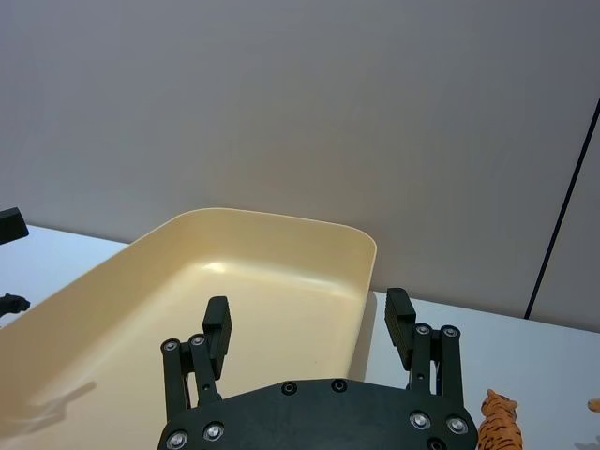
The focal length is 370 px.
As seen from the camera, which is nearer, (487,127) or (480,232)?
(487,127)

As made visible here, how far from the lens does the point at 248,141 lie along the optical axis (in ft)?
1.37

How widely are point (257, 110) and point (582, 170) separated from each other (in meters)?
0.31

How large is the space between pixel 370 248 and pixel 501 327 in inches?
6.40

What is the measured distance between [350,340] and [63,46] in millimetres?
472

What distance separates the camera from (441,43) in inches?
12.41

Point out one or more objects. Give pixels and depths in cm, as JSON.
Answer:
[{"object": "toy tiger", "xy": [493, 424], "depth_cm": 23.8}]

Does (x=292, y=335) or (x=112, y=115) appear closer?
(x=292, y=335)

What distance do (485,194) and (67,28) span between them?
499 mm

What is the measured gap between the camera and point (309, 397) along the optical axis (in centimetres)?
11.2

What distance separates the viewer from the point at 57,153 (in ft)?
1.71

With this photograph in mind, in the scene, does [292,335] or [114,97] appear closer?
[292,335]

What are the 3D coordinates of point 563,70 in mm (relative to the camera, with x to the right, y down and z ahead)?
(215, -125, 296)

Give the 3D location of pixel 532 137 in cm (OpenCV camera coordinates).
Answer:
(20.7, -7.8, 32.5)

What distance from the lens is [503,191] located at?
35.3 cm

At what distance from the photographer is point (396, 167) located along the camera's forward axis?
0.38m

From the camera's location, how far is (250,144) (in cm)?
42.0

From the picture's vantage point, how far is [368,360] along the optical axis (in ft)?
1.14
